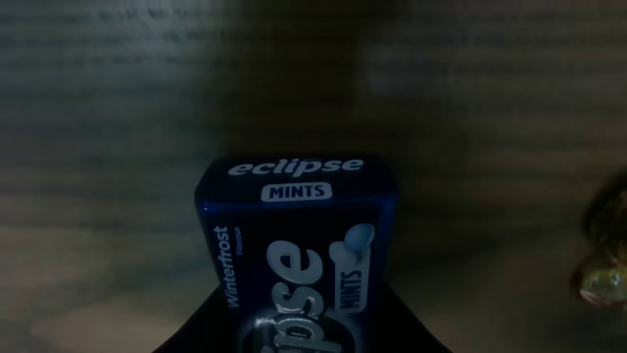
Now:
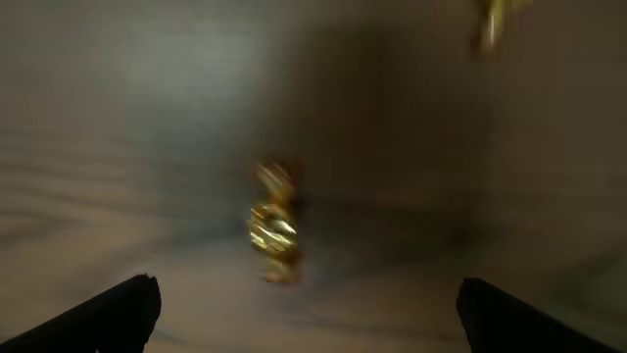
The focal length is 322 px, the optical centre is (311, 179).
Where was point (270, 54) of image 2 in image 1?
out of view
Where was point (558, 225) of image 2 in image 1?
out of view
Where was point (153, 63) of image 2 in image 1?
out of view
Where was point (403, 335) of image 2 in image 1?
out of view
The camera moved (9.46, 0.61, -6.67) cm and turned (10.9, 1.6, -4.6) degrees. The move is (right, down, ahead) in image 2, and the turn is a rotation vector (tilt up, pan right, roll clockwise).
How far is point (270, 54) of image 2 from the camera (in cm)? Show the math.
In image 1: out of view, so can't triangulate
Depth ≈ 12.9 cm
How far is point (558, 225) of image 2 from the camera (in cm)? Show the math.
In image 1: out of view, so can't triangulate
Depth ≈ 14.9 cm
